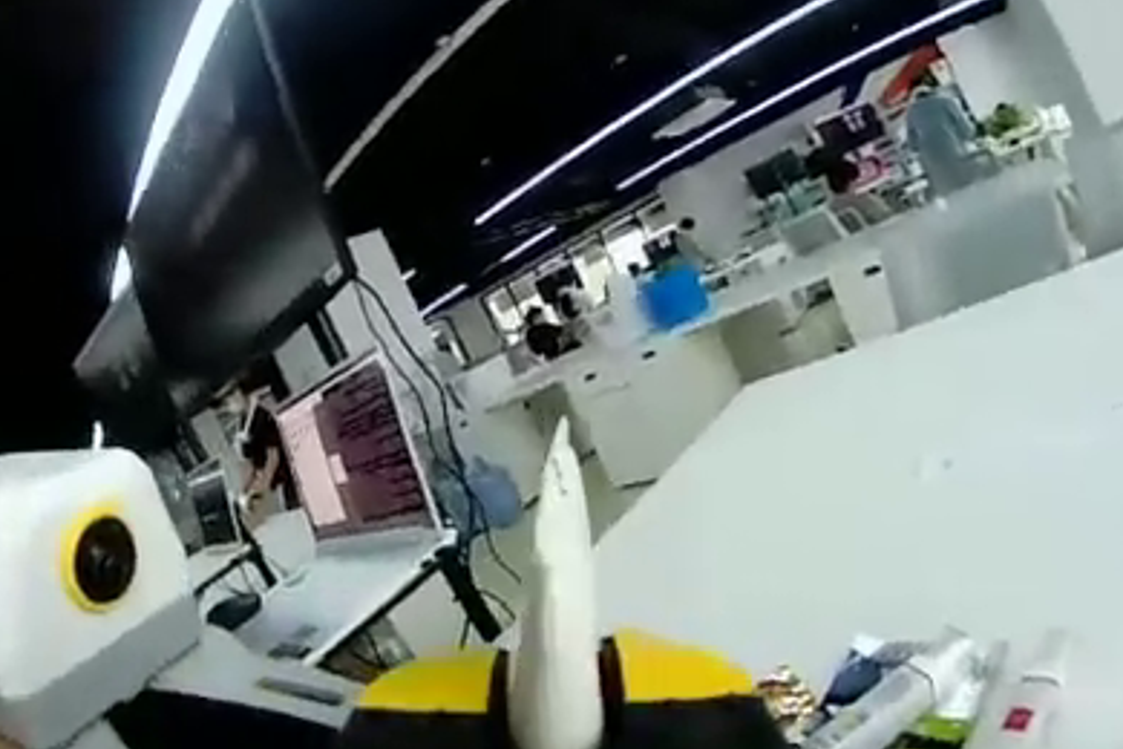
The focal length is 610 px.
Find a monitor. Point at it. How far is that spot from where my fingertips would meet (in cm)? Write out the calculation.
Where the fingertips would meet: at (611, 620), depth ~ 12.8 cm
Monitor: at (346, 439), depth ~ 75.6 cm
Forward = object depth - fingertip depth = 75.6 - 12.8 = 62.8 cm
Right of the fingertips ~ -29.1 cm
Down from the fingertips ~ 3.1 cm
Distance = sqrt(forward**2 + right**2 + down**2) = sqrt(62.8**2 + (-29.1)**2 + 3.1**2) = 69.3 cm
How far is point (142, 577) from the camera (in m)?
0.120
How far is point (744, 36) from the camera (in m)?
3.943
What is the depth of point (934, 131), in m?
3.133
